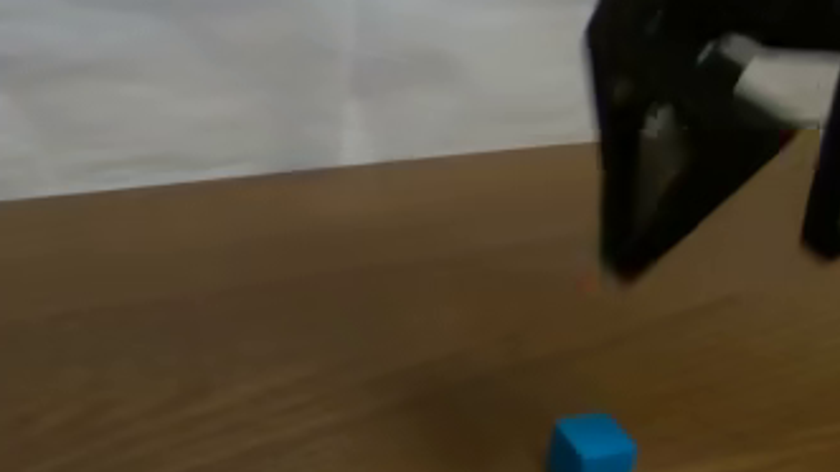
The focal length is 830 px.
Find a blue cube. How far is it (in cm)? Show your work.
Position in the image: (592, 452)
Endpoints: (549, 459), (633, 459)
Size in pixels = 633 - 549 = 84 px
Physical size ≈ 3.5 cm
Depth = focal length · physical size / size in pixels = 830 · 3.5 / 84 = 34.6 cm
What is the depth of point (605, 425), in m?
0.362
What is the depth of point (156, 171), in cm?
64.5
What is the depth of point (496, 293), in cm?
51.7
